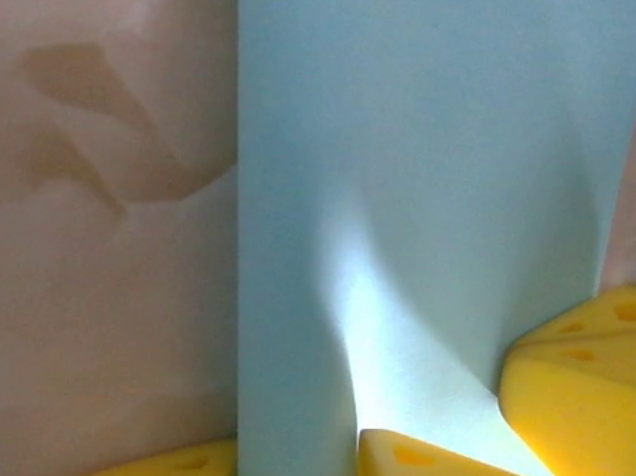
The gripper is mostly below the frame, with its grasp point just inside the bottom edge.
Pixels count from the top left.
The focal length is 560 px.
<question>Shift needed to aim at the paper at column 443, row 59, excluding any forward motion in cm? Format: JSON Positive means right and down.</question>
<answer>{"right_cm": 2.3, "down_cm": -6.0}</answer>
<question>Would the hand remain short of the paper at column 443, row 59 following a 4 cm forward move along its axis? Format: JSON</question>
<answer>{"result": false}</answer>
